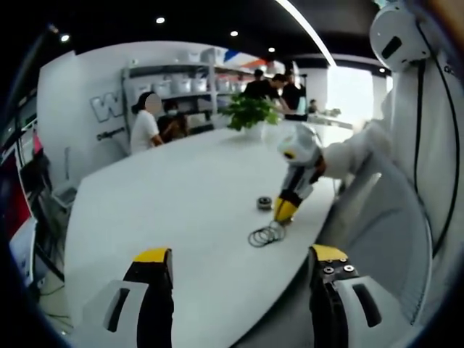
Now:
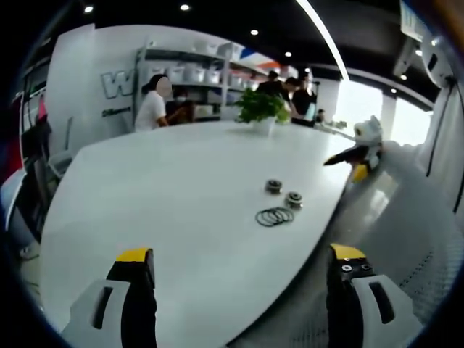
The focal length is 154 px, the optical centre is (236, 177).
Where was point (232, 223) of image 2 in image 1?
[226, 247]
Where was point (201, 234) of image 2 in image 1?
[200, 260]
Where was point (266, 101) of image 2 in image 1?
[253, 107]
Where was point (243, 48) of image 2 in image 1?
[225, 50]
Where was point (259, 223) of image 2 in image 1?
[251, 245]
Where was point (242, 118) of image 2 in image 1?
[233, 126]
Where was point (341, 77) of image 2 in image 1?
[328, 64]
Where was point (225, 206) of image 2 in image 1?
[220, 231]
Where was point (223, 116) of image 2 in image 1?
[215, 124]
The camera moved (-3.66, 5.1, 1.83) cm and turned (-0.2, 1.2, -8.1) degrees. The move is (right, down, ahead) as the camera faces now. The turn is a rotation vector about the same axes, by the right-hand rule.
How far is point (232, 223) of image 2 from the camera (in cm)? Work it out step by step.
Match in image 1: (226, 247)
Lens distortion: too large to triangulate
Depth by eye ≈ 26.1 cm
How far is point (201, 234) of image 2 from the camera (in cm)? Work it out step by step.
Match in image 1: (200, 260)
Lens distortion: too large to triangulate
Depth by eye ≈ 23.2 cm
